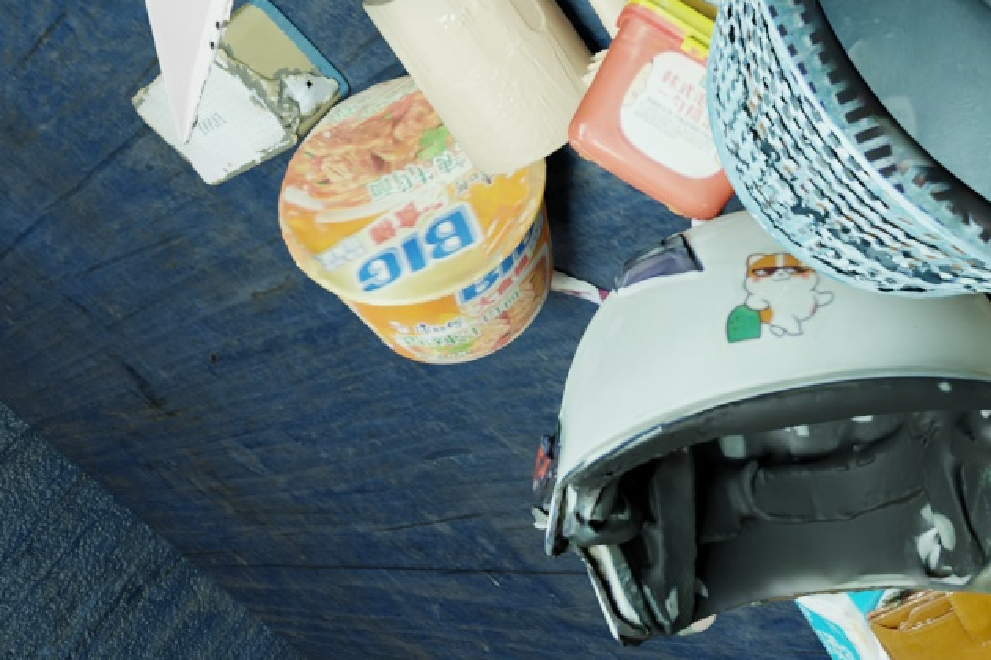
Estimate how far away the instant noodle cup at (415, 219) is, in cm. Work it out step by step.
Edge pixels: (297, 147), (544, 302)
Actual size ≈ 17.0 cm
Size in the image = √((544 - 297)² + (302 - 147)²) = 292 px
Focal length ≈ 1440 px
Depth = focal length × actual size / size in the image = 1440 × 17.0 / 292 = 83.8 cm
